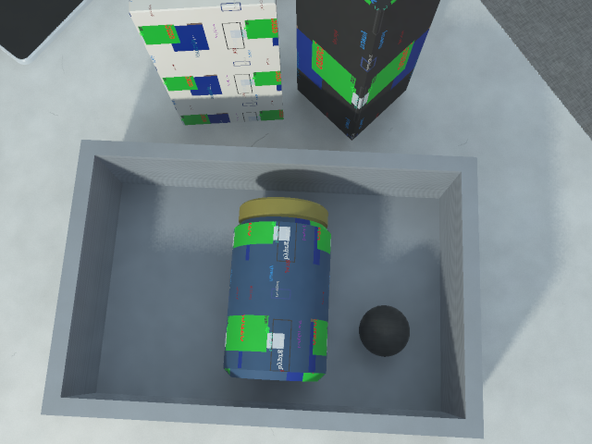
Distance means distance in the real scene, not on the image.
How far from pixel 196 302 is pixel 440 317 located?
0.202 m

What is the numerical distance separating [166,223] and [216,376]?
0.136m

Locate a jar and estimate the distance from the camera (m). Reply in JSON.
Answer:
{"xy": [278, 291], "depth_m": 0.412}

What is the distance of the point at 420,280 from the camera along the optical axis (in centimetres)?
49.0

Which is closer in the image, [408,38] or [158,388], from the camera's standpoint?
[408,38]

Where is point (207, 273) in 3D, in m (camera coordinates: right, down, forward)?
(-0.074, 0.043, 0.493)

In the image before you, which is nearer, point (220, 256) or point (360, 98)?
point (360, 98)

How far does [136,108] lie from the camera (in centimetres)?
53.3

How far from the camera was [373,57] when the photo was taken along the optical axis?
1.266 feet

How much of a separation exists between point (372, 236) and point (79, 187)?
23.9 cm

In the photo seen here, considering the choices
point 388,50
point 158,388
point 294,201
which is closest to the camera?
point 388,50

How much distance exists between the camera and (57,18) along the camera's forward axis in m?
0.546

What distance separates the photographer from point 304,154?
0.441 metres

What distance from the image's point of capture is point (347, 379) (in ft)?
1.546

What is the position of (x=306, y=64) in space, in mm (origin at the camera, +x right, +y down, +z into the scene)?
(9, -128, 474)

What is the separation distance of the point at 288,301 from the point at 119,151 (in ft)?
0.561

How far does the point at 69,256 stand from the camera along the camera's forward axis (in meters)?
0.424

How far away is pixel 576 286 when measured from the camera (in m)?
0.491
